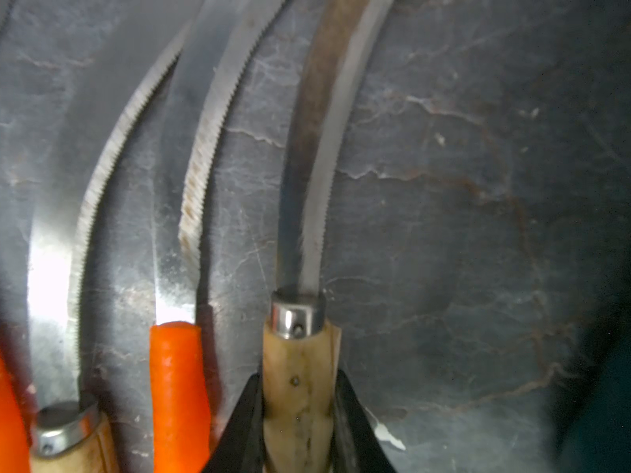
| point (495, 246) z-depth | 4 inches. |
| point (234, 216) / point (495, 246) distance | 3 inches. |
| estimated depth of point (423, 283) | 4 inches. |
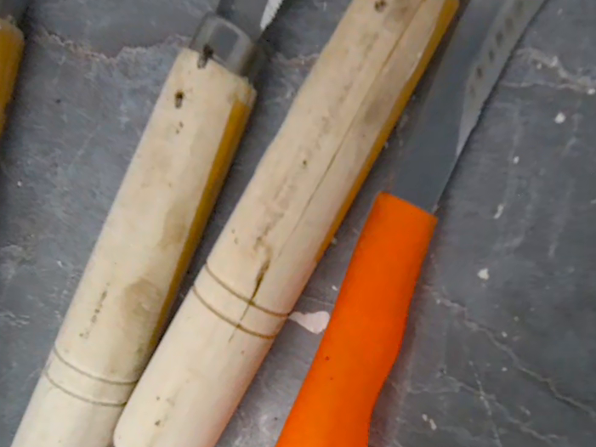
| point (304, 212) z-depth | 5 inches. |
| point (304, 212) / point (70, 154) distance | 3 inches. |
| estimated depth of point (519, 61) | 5 inches. |
